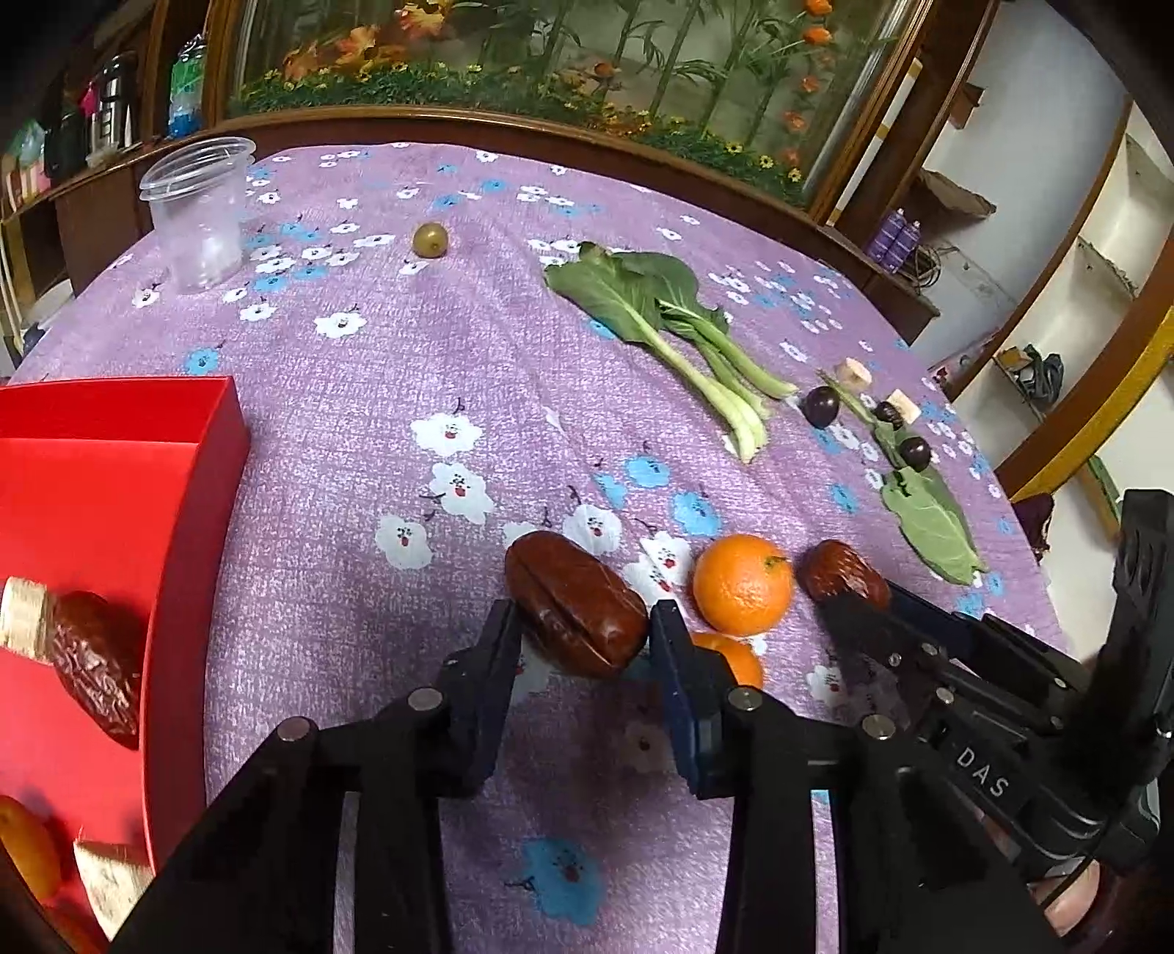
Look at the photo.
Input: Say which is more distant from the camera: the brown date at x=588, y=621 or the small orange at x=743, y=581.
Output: The small orange
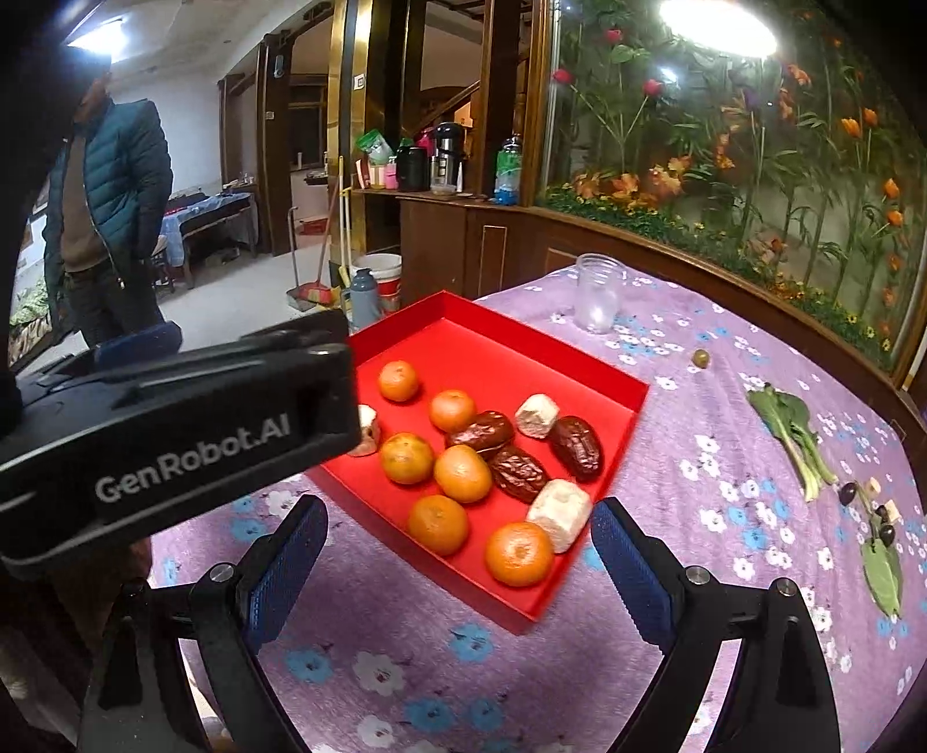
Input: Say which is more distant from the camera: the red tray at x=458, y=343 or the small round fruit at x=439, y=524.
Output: The red tray
